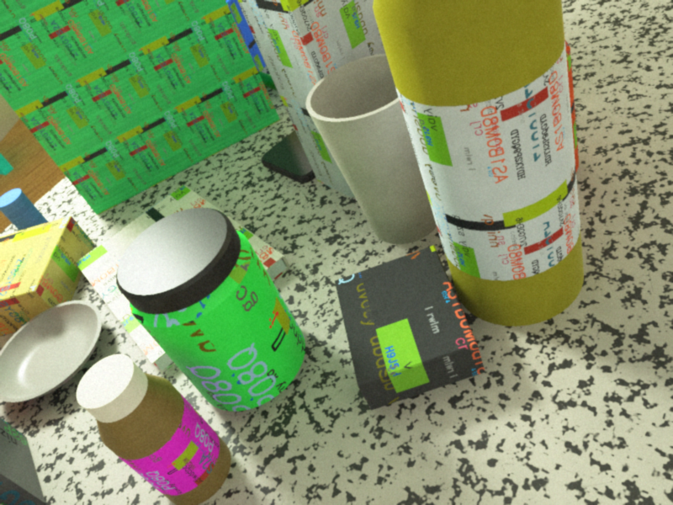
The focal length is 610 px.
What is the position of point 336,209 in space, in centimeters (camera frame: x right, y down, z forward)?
(0.0, -3.4, 47.9)

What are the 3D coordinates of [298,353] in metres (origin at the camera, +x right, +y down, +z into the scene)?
(-0.023, 0.062, 0.368)

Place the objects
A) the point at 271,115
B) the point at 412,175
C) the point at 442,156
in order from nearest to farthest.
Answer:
the point at 442,156
the point at 412,175
the point at 271,115

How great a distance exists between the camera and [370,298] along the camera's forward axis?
1.193 feet

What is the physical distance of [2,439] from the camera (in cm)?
37.6

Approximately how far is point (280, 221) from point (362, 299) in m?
0.151

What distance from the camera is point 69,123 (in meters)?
0.540

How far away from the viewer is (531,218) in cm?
29.2

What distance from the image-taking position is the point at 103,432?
29.3cm

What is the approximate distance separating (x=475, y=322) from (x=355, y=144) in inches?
5.02

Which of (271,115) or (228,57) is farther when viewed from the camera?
(271,115)

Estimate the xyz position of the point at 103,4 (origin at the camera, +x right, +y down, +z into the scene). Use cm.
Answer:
(-19.1, -20.3, 49.8)

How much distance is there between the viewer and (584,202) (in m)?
0.398

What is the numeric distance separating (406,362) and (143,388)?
0.439 feet

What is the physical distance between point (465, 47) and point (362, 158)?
142mm

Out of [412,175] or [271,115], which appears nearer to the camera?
[412,175]

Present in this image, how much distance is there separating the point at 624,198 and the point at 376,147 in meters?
0.166

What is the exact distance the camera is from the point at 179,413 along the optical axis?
30.6cm

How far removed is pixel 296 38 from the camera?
0.383m

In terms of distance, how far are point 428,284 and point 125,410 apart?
178 millimetres

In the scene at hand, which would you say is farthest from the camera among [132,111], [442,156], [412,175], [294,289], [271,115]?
[271,115]

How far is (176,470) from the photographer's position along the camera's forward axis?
1.021 feet

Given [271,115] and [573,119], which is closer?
[573,119]
